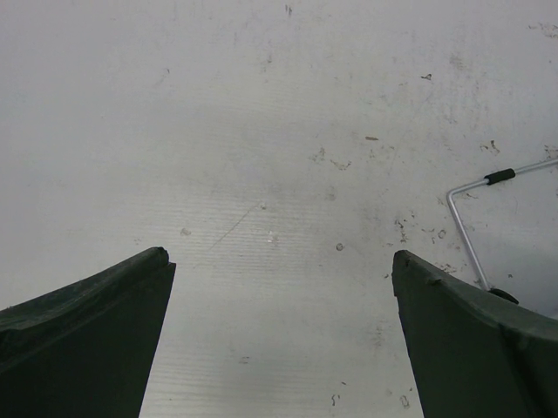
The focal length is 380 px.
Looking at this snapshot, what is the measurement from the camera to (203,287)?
12.77 inches

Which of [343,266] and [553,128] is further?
[553,128]

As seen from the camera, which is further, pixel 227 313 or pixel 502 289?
pixel 502 289

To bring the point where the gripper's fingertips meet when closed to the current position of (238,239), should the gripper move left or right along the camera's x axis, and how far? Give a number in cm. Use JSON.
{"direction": "left", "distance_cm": 3.6}

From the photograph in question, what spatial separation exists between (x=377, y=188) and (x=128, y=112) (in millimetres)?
239

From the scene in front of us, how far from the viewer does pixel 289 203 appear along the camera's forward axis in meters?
0.343

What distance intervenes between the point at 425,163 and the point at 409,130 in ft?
0.119

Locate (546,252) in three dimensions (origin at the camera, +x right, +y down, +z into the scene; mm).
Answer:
(259, 42, 352)

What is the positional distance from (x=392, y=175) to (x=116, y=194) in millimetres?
252

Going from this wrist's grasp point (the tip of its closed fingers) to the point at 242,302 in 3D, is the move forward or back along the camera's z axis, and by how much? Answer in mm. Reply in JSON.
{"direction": "forward", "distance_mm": 175}

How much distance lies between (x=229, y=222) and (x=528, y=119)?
0.321m

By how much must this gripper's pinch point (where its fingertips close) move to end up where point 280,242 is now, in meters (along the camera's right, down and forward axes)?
(0.001, 0.011, 0.187)

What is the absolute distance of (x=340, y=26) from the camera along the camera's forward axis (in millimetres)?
381

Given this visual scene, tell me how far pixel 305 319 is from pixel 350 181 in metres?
0.131

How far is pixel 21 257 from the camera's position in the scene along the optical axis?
0.319 meters

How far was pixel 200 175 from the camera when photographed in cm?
34.2

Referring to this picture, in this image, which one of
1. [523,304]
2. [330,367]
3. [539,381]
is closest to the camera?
[539,381]

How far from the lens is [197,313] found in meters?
0.320

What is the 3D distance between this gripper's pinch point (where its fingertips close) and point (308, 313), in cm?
19.3

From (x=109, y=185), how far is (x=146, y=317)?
9.47 inches

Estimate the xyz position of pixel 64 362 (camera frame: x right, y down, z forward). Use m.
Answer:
(-0.047, 0.033, 0.082)

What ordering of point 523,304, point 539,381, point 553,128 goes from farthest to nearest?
point 553,128 → point 523,304 → point 539,381

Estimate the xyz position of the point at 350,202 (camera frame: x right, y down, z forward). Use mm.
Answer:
(67, -6, 348)

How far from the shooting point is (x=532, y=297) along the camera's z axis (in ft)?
1.125

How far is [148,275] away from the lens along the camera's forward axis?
127 millimetres

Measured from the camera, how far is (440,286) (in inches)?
3.89
